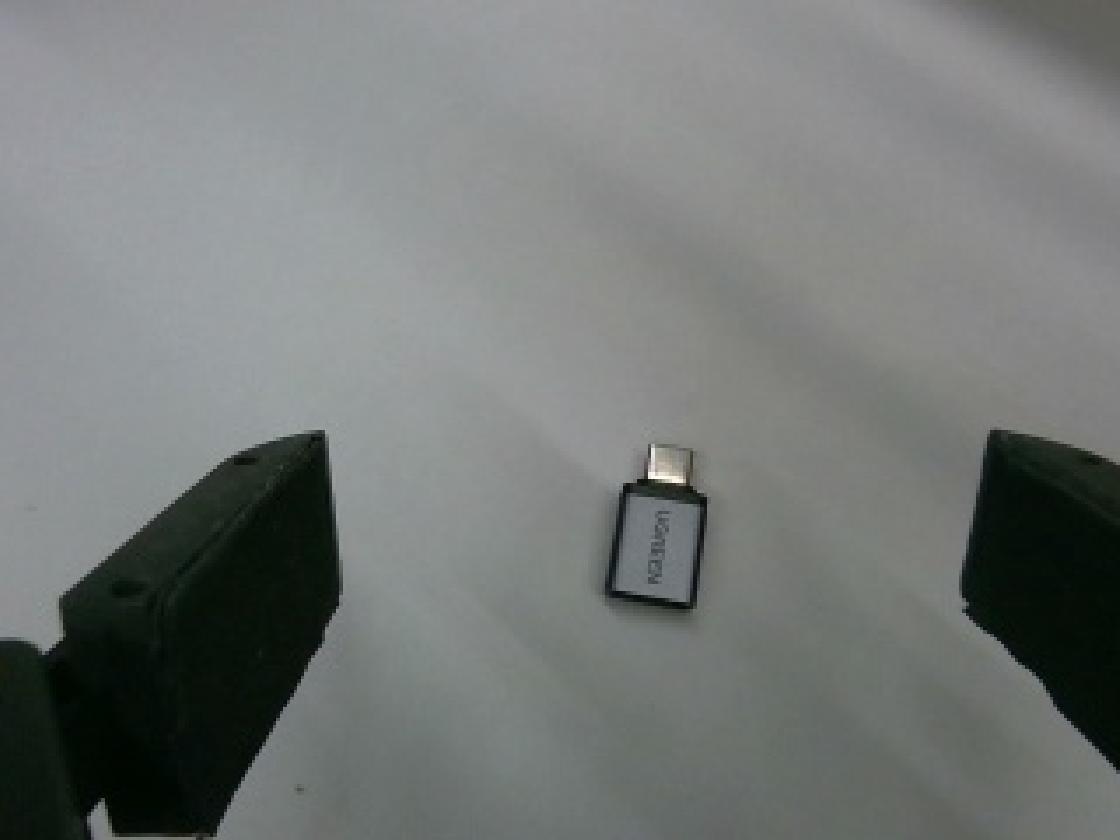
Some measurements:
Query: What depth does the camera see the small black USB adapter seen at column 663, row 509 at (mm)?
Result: 126 mm.
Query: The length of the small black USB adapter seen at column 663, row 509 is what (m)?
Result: 0.026 m.
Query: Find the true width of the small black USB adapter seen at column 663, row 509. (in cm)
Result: 1.3 cm.
